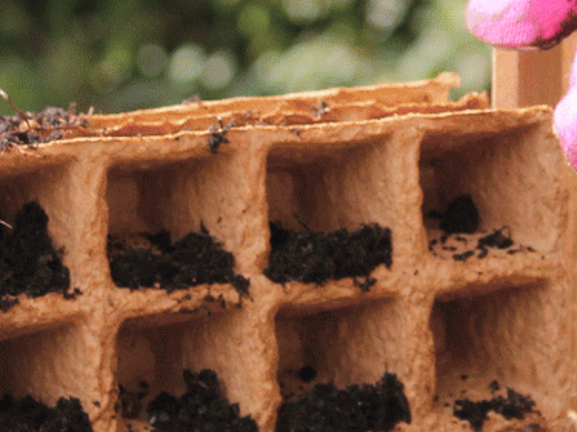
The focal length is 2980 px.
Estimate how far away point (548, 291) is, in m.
0.929
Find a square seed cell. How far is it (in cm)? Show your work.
Pixel: (188, 354)
Endpoints: (114, 365), (262, 355)
Apparent size = sqrt((262 - 114)**2 + (365 - 355)**2) = 148 px
Real size ~ 4.4 cm
Distance = focal length * real size / apparent size = 2980 * 4.4 / 148 = 88.6 cm
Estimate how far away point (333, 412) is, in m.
0.896
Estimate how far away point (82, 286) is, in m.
0.848
